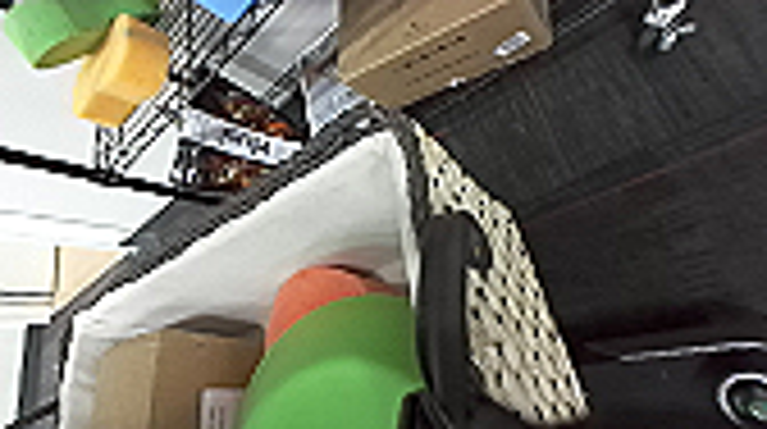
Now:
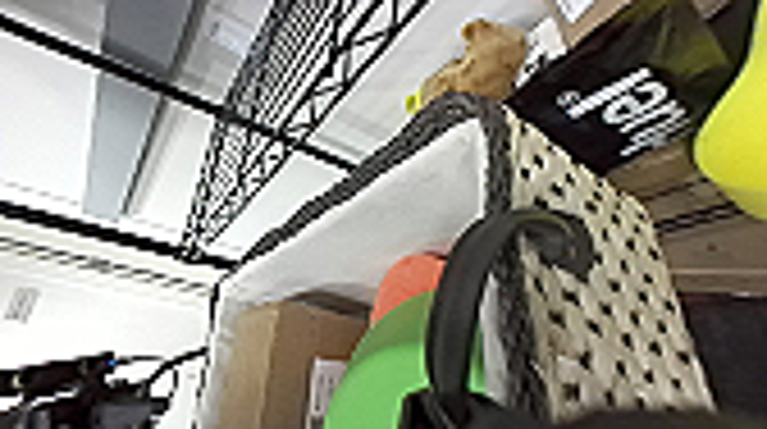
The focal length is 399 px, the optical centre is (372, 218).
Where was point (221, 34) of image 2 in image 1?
out of view
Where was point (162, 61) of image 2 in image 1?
out of view
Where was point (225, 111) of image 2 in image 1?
out of view
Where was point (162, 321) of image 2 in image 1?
out of view
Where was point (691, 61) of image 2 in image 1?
out of view
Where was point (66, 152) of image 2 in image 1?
out of view
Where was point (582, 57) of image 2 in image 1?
out of view
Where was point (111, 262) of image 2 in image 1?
out of view
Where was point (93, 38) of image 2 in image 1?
out of view
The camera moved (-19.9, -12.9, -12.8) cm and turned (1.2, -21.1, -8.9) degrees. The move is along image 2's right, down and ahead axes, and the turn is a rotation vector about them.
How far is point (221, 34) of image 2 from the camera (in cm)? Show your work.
Same point in image 1: out of view, so can't triangulate
Depth: about 74.6 cm
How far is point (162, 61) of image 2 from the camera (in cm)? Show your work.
Same point in image 1: out of view, so can't triangulate
Depth: about 76.9 cm
